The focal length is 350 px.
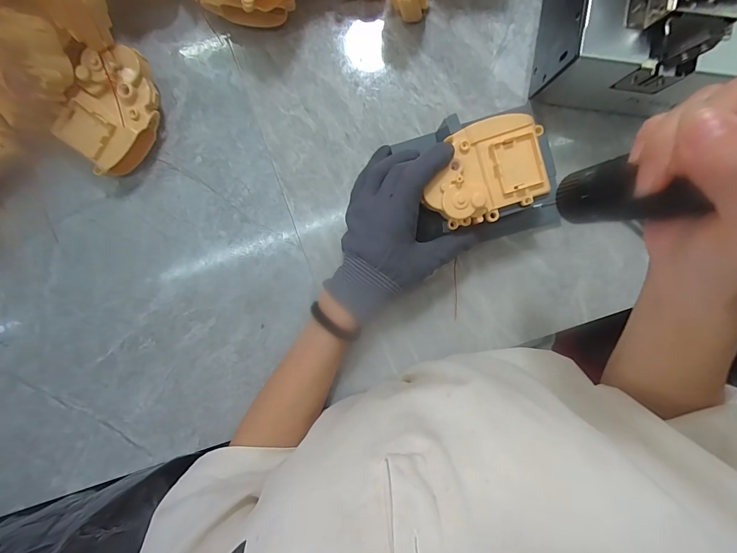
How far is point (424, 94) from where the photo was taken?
33.2 cm

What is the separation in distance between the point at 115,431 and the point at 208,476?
0.14m

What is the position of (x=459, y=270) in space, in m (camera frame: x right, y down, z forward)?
(0.088, -0.006, 0.339)

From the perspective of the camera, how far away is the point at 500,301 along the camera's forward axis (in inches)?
13.68

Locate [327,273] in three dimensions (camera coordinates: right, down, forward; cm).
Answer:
(-4.0, -0.2, 34.4)

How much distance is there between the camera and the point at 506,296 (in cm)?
34.7

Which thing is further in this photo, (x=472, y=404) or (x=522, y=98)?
(x=522, y=98)

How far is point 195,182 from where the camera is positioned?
337mm

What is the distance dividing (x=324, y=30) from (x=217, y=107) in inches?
4.84

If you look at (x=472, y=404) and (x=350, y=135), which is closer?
(x=472, y=404)

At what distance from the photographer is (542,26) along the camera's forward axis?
321mm

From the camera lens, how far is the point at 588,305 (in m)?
0.35

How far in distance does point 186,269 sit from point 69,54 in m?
0.20

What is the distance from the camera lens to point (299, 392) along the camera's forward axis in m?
0.30

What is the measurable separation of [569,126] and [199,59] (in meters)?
0.36

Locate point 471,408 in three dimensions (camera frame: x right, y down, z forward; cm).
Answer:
(6.3, 8.0, 21.6)

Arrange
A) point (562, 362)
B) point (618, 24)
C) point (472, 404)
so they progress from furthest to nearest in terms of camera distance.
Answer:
point (562, 362) > point (618, 24) > point (472, 404)

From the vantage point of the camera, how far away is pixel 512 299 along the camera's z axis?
0.35m

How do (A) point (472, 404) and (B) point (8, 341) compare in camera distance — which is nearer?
(A) point (472, 404)

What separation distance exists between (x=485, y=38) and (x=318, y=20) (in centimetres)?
15.5

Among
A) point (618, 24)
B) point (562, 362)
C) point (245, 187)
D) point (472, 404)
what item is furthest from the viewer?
point (245, 187)

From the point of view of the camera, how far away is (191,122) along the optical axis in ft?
1.10

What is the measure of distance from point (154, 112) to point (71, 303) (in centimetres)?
20.2
